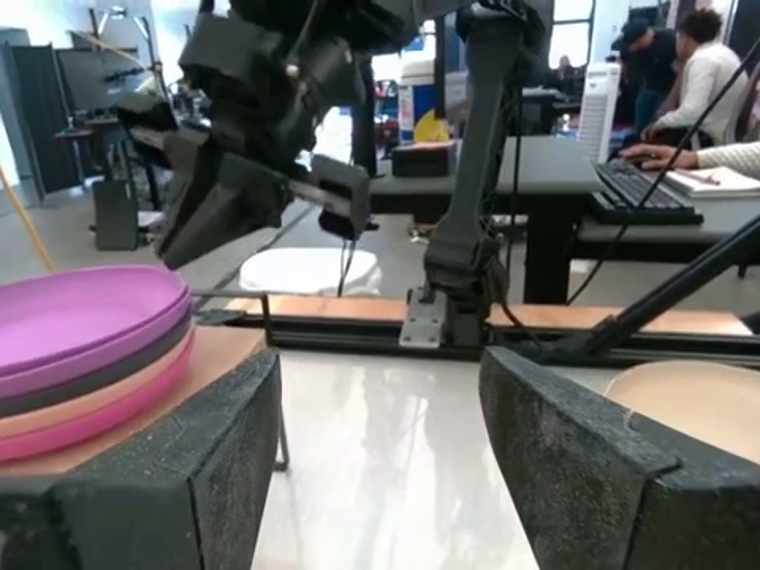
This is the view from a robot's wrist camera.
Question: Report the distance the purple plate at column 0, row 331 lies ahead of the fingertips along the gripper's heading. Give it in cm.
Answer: 23.7 centimeters

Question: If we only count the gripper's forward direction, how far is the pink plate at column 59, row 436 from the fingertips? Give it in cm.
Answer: 13.9 centimeters

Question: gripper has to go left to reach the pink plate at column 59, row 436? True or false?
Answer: true

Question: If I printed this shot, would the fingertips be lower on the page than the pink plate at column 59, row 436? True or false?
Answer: false

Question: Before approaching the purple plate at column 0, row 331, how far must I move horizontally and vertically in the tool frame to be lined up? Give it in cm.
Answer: left by 25.4 centimeters, down by 9.9 centimeters

